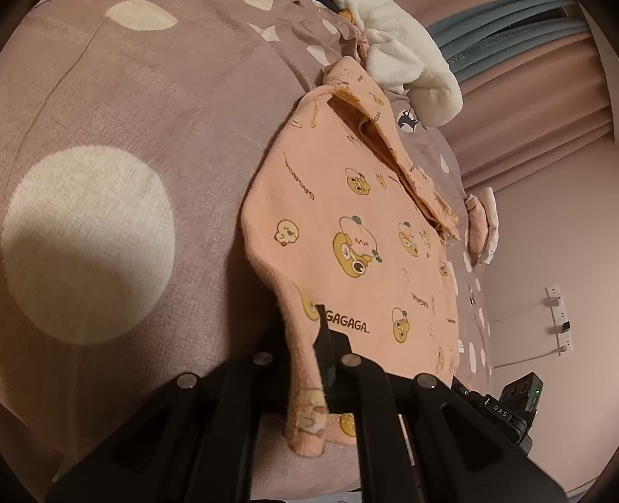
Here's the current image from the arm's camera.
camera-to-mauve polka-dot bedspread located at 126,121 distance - 65 millimeters.
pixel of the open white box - Not found.
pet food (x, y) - Not found.
